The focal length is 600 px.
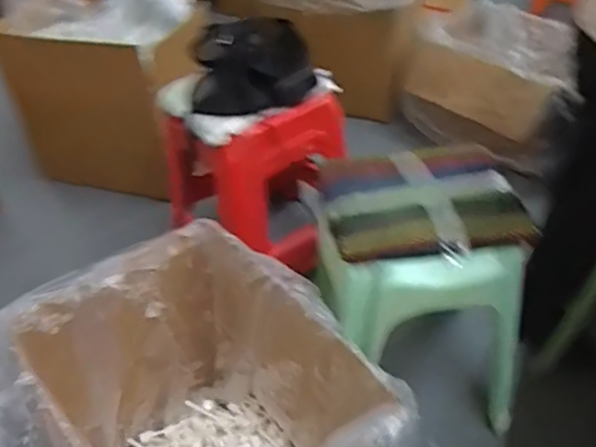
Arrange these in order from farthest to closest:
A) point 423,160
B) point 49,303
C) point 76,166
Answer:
1. point 76,166
2. point 423,160
3. point 49,303

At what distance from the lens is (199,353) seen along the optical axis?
3.278ft

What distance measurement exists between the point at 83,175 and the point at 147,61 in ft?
1.479

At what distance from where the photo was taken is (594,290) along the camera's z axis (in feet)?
3.496

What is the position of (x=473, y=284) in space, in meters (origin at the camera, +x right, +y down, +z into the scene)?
(0.259, 0.089, 0.885)

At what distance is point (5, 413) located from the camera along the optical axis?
73.4 centimetres

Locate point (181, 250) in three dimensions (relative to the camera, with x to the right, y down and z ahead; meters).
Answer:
(-0.176, 0.040, 0.909)

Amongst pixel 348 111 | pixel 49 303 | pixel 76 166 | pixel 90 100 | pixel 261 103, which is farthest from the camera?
pixel 348 111

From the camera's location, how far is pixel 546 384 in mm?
1277

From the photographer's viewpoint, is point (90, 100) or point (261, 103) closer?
point (261, 103)

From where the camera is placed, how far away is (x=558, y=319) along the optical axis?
1147mm

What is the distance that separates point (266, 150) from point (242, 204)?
143 millimetres

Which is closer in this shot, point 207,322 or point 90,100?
point 207,322

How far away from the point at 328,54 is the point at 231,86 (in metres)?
0.792

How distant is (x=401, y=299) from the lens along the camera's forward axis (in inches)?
35.44

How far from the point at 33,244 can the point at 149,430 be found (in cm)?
67.3

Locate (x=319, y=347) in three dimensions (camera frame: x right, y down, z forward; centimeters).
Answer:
(2.8, 16.0, 78.1)

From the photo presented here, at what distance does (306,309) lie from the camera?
78.5 centimetres

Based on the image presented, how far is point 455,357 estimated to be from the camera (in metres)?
1.224

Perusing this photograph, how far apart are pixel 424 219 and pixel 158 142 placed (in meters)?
0.963

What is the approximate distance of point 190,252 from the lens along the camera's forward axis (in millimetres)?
919

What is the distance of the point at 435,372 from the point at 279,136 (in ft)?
1.884

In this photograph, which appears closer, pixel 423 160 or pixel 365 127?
pixel 423 160
